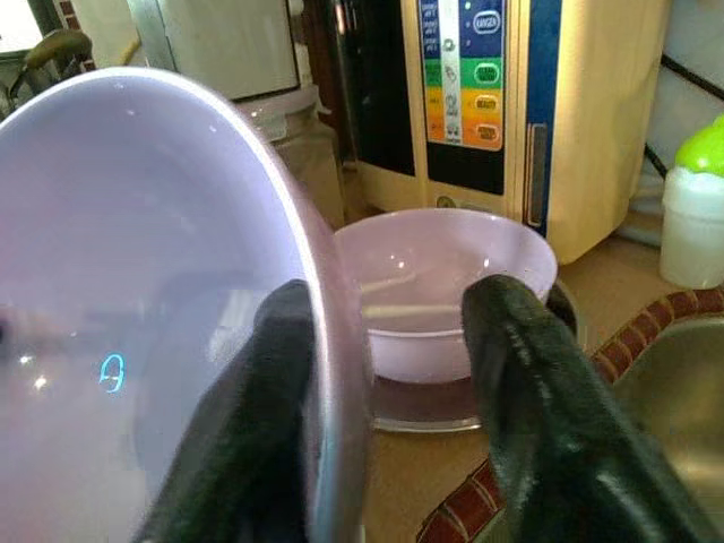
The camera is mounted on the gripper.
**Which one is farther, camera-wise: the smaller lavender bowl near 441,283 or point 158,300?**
The smaller lavender bowl near 441,283

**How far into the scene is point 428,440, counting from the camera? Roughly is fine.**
23 cm

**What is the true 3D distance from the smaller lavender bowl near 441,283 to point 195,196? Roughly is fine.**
20 cm

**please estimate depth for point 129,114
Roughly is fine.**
11 cm

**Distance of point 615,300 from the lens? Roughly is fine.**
31 cm

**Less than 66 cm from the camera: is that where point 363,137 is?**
Yes

